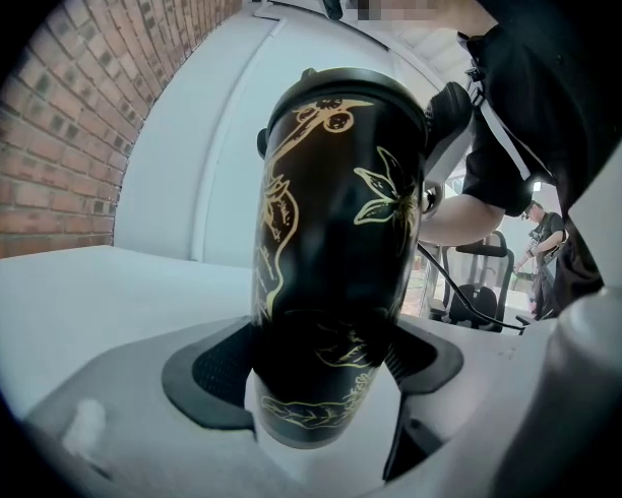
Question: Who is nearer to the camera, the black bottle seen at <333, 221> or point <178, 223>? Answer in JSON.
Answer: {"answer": "black bottle seen at <333, 221>"}

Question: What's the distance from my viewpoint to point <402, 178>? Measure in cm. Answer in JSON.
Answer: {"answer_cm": 6.5}

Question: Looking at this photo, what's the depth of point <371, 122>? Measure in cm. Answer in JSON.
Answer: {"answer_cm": 5.7}

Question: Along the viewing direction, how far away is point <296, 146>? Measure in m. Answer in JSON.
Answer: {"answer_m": 0.065}

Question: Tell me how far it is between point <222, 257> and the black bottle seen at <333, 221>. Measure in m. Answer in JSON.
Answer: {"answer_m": 0.541}

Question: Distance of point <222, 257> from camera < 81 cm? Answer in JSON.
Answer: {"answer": true}

